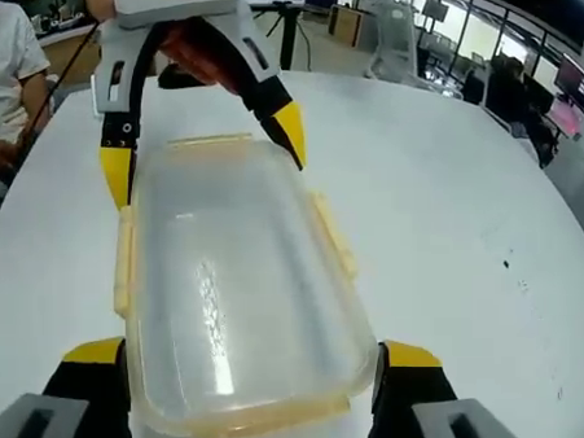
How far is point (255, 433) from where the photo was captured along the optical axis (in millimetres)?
79

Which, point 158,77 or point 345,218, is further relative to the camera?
point 158,77

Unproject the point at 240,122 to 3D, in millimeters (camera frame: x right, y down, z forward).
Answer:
(-66, -128, 342)

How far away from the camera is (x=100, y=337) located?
0.144 meters

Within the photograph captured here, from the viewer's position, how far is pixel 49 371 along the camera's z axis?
0.113 metres

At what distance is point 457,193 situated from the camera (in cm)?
33.3

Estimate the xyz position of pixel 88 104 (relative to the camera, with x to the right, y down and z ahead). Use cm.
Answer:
(-33.2, -19.3, 33.2)

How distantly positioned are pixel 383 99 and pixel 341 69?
241.4cm

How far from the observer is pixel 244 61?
15.8 centimetres

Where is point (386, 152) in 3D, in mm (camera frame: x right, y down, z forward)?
(134, -90, 357)

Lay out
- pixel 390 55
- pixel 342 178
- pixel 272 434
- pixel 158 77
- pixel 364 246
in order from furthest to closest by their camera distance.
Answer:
pixel 390 55
pixel 158 77
pixel 342 178
pixel 364 246
pixel 272 434

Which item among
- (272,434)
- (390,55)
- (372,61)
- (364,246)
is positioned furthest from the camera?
(372,61)

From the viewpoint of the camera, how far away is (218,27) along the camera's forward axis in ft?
0.470

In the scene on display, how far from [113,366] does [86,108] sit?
17.31 inches

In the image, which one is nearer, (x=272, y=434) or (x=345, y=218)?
(x=272, y=434)

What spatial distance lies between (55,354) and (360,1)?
5.422 m

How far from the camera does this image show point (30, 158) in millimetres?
233

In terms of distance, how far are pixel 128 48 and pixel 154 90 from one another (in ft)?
1.008

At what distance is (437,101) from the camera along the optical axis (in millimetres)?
590

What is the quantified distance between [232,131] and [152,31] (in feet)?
0.644

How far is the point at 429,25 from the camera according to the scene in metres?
3.389

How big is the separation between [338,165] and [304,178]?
53mm

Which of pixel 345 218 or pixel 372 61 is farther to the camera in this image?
pixel 372 61
